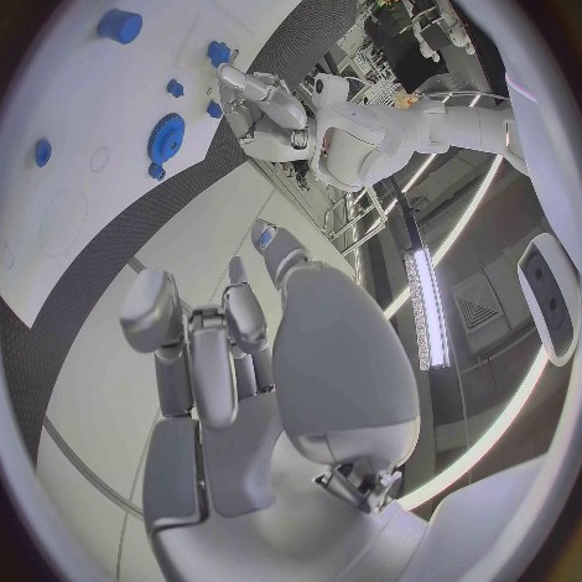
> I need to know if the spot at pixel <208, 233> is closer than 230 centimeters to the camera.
Yes
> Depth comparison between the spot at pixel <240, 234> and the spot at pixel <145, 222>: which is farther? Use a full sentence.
In terms of distance to the camera, between the spot at pixel <240, 234> and the spot at pixel <145, 222> the larger belongs to the spot at pixel <240, 234>.
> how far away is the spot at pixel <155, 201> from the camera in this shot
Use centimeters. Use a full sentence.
The distance between the lens and the spot at pixel <155, 201> is 25.8 centimeters.
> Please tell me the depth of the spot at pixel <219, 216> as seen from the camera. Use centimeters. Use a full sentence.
The spot at pixel <219, 216> is at a depth of 106.7 centimeters.
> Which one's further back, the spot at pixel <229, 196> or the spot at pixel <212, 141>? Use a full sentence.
Of the spot at pixel <229, 196> and the spot at pixel <212, 141>, the more remote from the camera is the spot at pixel <229, 196>.
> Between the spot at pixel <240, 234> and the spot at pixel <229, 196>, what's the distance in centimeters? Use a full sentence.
From the spot at pixel <240, 234> to the spot at pixel <229, 196> it is 25.0 centimeters.
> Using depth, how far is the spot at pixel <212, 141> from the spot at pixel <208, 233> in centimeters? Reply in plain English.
Straight-line distance, the spot at pixel <212, 141> to the spot at pixel <208, 233>: 80.4 centimeters.
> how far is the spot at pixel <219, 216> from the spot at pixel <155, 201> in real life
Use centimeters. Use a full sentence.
The segment joining the spot at pixel <155, 201> and the spot at pixel <219, 216> has a length of 88.1 centimeters.
